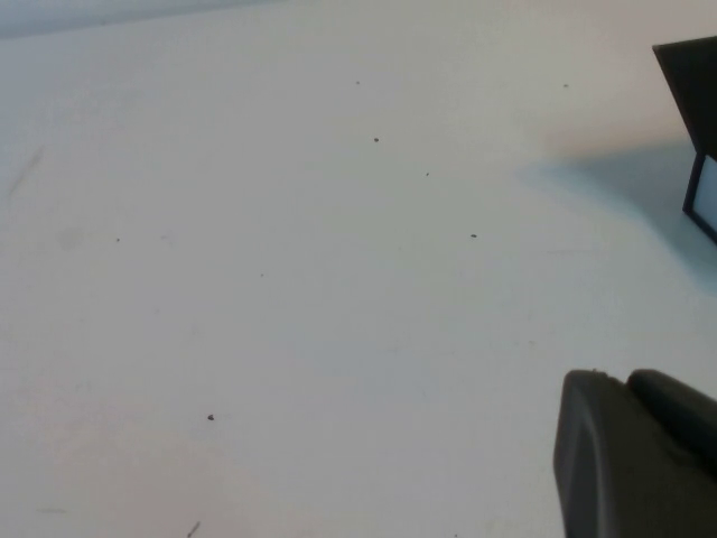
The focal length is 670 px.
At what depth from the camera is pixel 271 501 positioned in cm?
25.9

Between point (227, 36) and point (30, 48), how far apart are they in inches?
8.46

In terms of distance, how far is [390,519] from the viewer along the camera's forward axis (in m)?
0.247

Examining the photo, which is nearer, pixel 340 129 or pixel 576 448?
pixel 576 448

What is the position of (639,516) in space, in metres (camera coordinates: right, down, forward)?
(0.029, 0.025, 0.071)

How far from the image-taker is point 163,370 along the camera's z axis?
321 mm

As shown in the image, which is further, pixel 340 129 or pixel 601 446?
pixel 340 129

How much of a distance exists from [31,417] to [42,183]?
221 millimetres

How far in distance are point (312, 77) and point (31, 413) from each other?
346 mm

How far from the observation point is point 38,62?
662mm

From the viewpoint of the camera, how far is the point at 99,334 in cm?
34.6

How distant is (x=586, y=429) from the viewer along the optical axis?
95mm

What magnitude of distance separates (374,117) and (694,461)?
426 mm

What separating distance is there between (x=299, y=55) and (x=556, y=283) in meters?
0.357

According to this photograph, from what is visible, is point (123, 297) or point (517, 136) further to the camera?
point (517, 136)

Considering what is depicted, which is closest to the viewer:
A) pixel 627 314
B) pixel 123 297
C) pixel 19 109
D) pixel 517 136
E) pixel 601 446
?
pixel 601 446

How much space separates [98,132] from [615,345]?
409 mm

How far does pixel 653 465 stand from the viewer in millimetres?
81

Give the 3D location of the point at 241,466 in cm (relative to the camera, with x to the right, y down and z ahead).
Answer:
(-4.5, 7.6, 27.3)

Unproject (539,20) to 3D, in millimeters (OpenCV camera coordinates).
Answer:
(157, -219, 579)

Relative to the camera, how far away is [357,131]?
0.473 m

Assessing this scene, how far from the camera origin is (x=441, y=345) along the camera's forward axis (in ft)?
1.013

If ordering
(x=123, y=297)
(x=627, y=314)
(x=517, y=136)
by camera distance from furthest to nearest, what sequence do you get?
(x=517, y=136), (x=123, y=297), (x=627, y=314)
